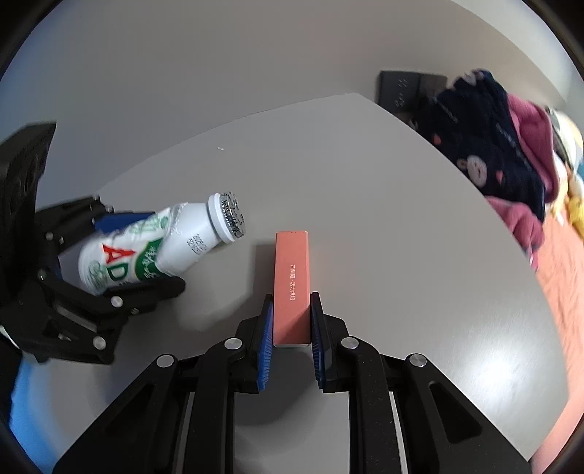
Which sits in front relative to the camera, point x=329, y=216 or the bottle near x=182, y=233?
bottle near x=182, y=233
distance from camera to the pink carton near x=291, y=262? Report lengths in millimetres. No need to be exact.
121
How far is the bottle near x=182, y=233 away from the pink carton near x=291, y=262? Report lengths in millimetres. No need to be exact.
66
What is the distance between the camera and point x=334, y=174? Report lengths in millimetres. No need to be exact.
183
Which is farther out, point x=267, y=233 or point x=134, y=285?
point x=267, y=233
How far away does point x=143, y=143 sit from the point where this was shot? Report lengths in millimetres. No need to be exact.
225
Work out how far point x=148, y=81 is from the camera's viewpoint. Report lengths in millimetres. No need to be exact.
163
